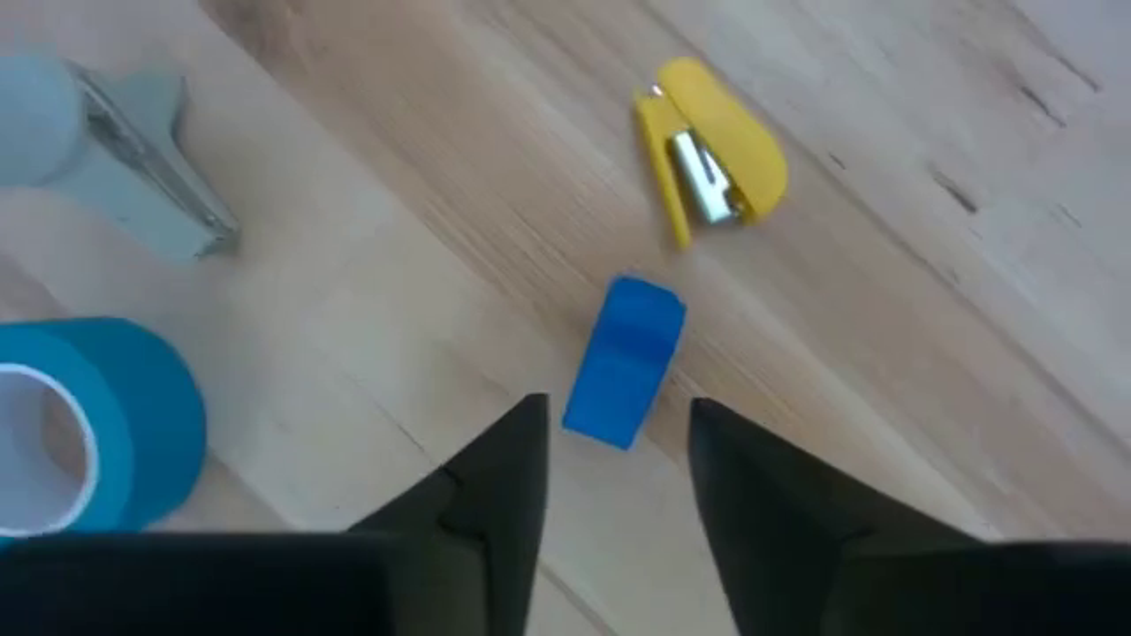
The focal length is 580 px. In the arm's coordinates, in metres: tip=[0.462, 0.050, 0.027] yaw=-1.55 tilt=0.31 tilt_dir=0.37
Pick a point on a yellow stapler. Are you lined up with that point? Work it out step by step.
Yellow stapler: pixel (716, 156)
Going straight down, the gripper lands at: (623, 399)
Gap right in the picture ~ 0.020 m
Gap up in the picture ~ 0.053 m
Picture right, in the arm's axes = (cos(yaw), sin(yaw)) = (cos(-1.55), sin(-1.55)) = (0.021, -1.000)
Picture up, in the arm's axes = (-sin(yaw), cos(yaw)) = (1.000, 0.021)
Move = gap right * picture right + gap up * picture up = 0.020 * (0.021, -1.000) + 0.053 * (1.000, 0.021) = (0.053, -0.019) m
Target = tip + move = (0.462, 0.050) + (0.053, -0.019) = (0.515, 0.031) m
Length of the move = sqrt(0.053**2 + (-0.019)**2) = 0.056 m
Lined up (within 0.02 m)? 0.056 >= 0.02, so no
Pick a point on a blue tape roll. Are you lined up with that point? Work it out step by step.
Blue tape roll: pixel (108, 364)
Going straight down, the gripper lands at: (623, 399)
Gap right in the picture ~ -0.124 m
Gap up in the picture ~ 0.005 m
Picture right, in the arm's axes = (cos(yaw), sin(yaw)) = (cos(-1.55), sin(-1.55)) = (0.021, -1.000)
Picture up, in the arm's axes = (-sin(yaw), cos(yaw)) = (1.000, 0.021)
Move = gap right * picture right + gap up * picture up = -0.124 * (0.021, -1.000) + 0.005 * (1.000, 0.021) = (0.002, 0.124) m
Target = tip + move = (0.462, 0.050) + (0.002, 0.124) = (0.464, 0.174) m
Length of the move = sqrt(0.002**2 + 0.124**2) = 0.124 m
Lined up (within 0.02 m)? 0.124 >= 0.02, so no
